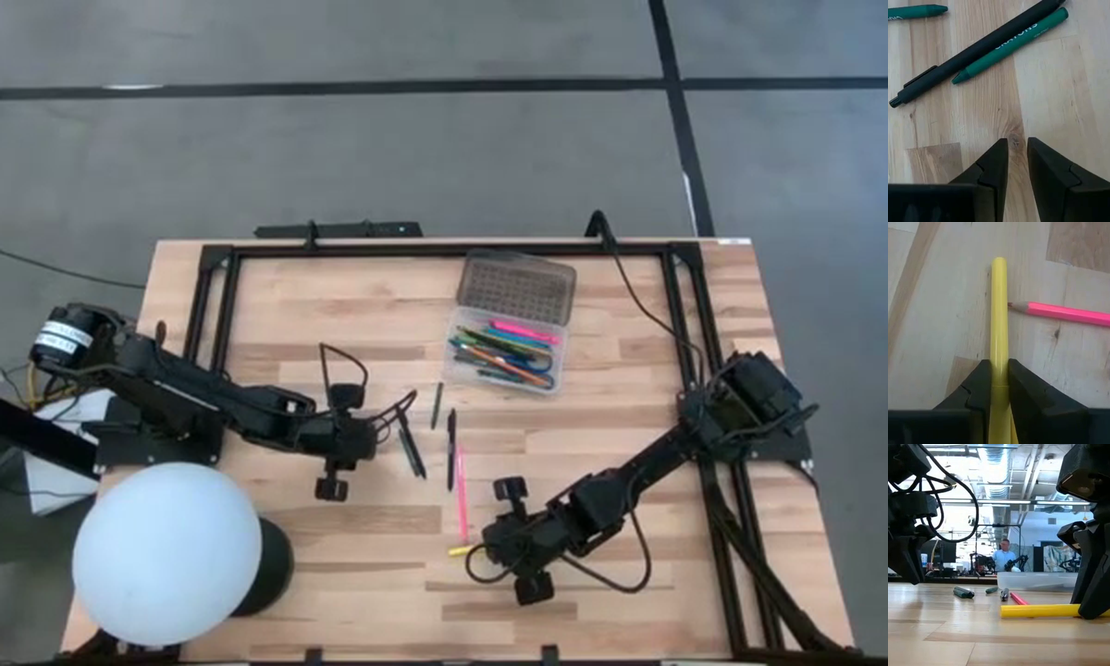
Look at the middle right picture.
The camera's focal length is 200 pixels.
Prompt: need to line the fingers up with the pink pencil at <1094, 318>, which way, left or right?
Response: For the pink pencil at <1094, 318>, it's right.

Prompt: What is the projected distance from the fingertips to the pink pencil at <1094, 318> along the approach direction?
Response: Looks like 0.8 cm.

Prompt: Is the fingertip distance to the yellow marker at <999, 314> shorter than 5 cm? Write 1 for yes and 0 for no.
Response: 1

